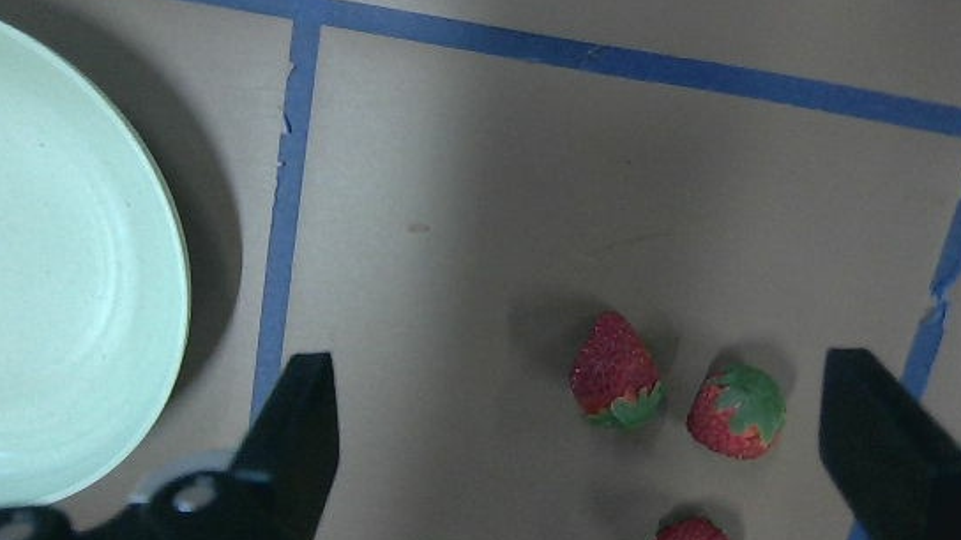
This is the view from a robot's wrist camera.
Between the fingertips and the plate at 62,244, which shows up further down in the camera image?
The fingertips
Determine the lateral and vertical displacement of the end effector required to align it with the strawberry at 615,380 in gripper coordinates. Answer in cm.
Right 1.9 cm / down 5.4 cm
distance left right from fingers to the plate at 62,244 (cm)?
Left 18.3 cm
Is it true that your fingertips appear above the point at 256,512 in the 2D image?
Yes
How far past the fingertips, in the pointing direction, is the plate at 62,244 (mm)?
About 141 mm
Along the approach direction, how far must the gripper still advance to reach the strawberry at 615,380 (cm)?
About 11.2 cm
